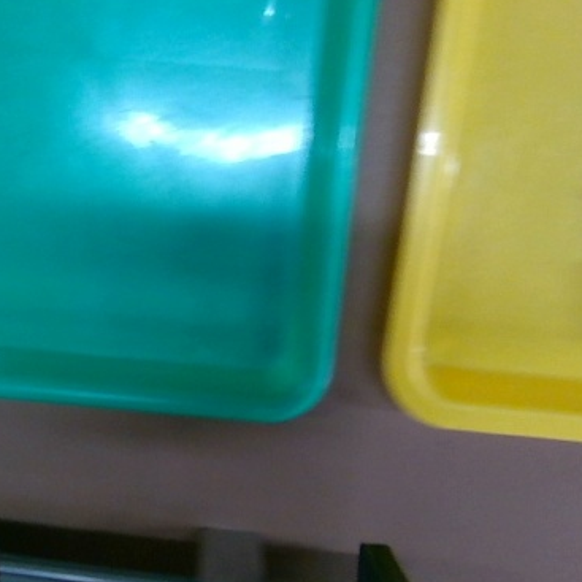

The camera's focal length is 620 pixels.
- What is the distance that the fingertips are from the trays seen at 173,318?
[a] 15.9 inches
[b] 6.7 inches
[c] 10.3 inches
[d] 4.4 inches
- [b] 6.7 inches
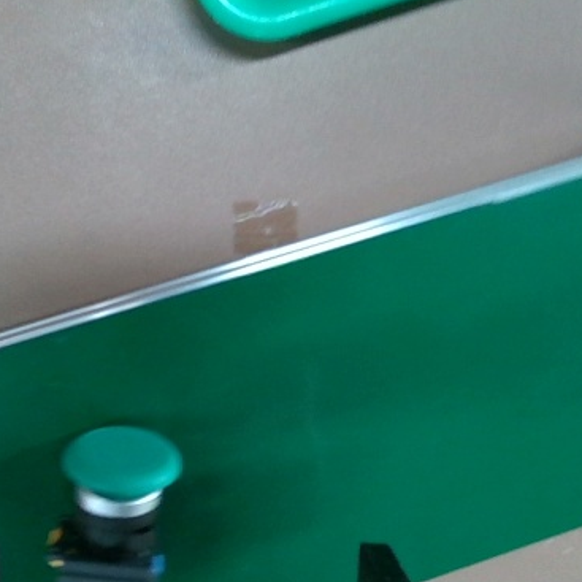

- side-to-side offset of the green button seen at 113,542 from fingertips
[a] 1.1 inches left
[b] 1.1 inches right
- [a] 1.1 inches left
